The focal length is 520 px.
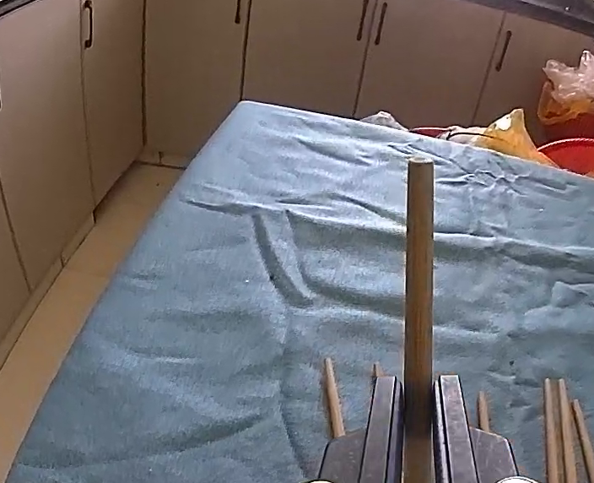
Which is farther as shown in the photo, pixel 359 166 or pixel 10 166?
pixel 10 166

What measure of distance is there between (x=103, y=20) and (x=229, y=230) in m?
1.144

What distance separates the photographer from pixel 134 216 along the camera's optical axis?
1.618 meters

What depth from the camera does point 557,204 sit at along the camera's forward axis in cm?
53.4

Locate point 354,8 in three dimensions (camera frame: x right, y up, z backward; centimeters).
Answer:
(14.0, 67.0, -138.3)

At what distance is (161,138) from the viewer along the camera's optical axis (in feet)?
5.843

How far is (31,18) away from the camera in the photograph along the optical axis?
973mm

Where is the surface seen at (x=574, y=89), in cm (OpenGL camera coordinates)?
(69.5, 40.5, -115.7)

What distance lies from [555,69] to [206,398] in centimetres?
128.1

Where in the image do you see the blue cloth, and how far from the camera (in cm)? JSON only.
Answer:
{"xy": [218, 337], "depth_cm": 34.8}

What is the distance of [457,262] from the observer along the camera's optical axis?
1.427 ft

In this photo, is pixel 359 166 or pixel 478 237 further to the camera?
pixel 359 166

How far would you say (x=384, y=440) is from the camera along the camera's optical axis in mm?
92

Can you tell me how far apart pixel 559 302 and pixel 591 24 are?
1240 millimetres

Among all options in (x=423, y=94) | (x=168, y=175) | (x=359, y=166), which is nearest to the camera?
(x=359, y=166)

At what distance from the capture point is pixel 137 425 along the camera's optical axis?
0.287m

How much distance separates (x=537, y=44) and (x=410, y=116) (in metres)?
0.450

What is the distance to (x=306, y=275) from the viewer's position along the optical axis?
405 mm
